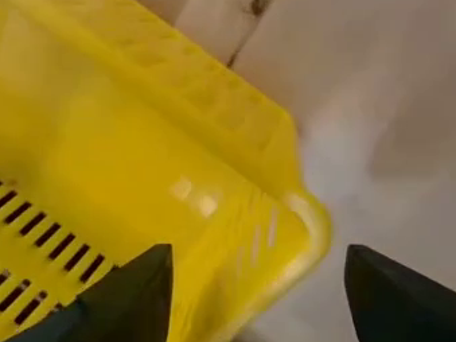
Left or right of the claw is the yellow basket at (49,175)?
left
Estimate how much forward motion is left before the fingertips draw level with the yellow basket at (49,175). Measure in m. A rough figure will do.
about 0.07 m
